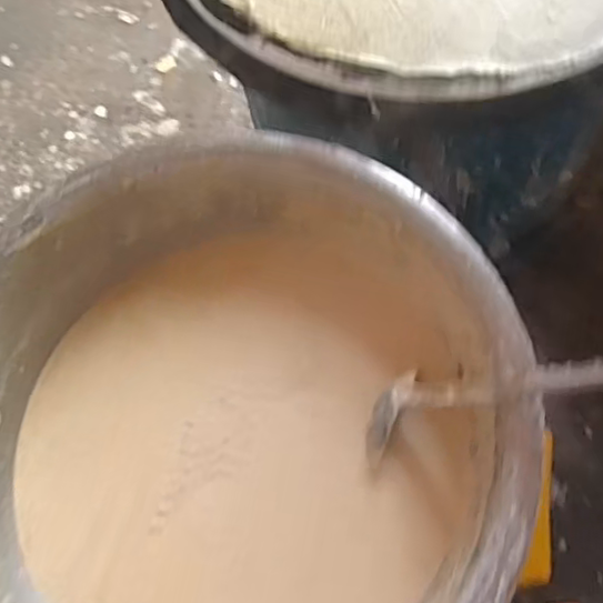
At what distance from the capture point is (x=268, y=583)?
2.211 ft

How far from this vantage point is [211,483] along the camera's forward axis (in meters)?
0.714

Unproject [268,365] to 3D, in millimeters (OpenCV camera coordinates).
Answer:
(-31, 68, 744)

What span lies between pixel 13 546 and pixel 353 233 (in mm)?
448

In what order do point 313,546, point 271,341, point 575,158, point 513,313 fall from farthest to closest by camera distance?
1. point 575,158
2. point 271,341
3. point 313,546
4. point 513,313

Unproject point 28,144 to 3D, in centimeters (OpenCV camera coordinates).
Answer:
(-58.0, -34.0, 157.5)

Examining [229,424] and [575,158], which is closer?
[229,424]

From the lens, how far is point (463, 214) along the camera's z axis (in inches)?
36.66

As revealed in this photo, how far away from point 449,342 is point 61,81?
4.196 feet

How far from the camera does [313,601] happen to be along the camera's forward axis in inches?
25.75

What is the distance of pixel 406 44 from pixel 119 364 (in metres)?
0.440

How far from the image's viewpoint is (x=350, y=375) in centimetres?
71.4

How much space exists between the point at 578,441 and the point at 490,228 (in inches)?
18.56

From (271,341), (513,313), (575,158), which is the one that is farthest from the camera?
(575,158)

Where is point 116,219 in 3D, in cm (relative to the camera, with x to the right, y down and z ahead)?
(-18.5, -8.4, 73.4)

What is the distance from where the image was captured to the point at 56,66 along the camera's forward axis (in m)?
1.637

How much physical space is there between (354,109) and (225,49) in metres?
0.154

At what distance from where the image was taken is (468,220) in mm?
960

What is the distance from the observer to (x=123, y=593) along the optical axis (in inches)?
27.07

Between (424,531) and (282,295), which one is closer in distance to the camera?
(424,531)

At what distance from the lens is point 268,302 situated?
0.759 meters

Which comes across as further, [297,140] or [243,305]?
[243,305]

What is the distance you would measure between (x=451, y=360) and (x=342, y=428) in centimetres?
13.0
